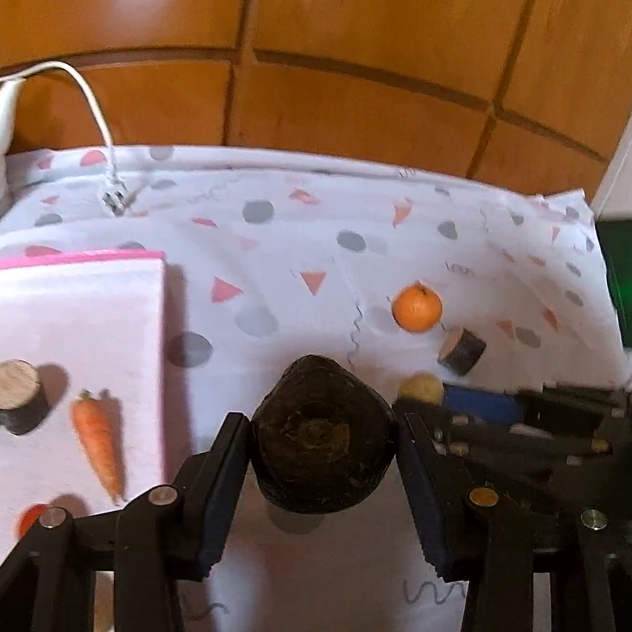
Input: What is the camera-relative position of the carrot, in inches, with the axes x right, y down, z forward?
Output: (-4.6, 2.1, 6.5)
